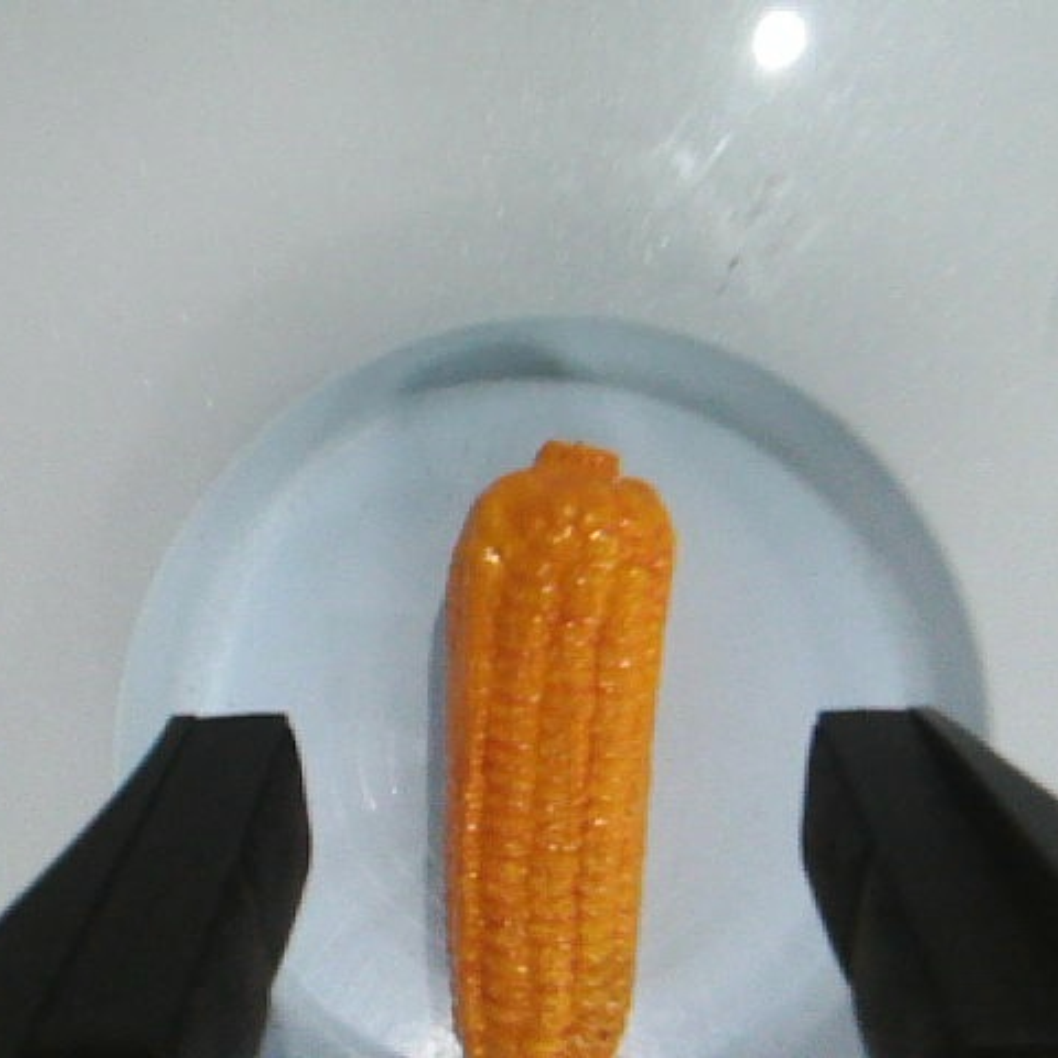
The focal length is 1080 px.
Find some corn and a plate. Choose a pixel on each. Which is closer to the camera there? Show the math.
Corn: pixel (563, 560), depth ≈ 20.1 cm
Plate: pixel (294, 605), depth ≈ 24.4 cm
Comparison: 20.1 < 24.4
Closer to the camera: corn
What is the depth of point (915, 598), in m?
0.24
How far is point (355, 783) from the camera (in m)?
0.24
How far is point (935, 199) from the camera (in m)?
0.25
